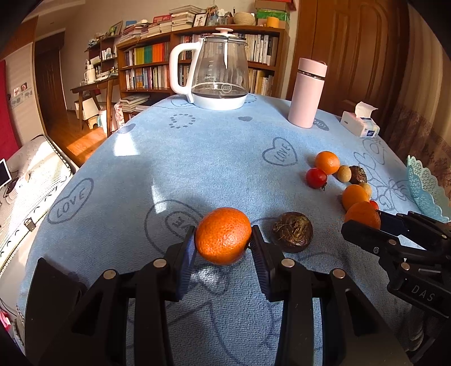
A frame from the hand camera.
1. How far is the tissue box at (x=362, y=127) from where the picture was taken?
Around 35.9 centimetres
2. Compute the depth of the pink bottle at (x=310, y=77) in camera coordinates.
Around 27.7 centimetres
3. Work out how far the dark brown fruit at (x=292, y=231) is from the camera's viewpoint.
Around 13.9 centimetres
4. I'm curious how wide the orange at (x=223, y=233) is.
Around 3.2 centimetres
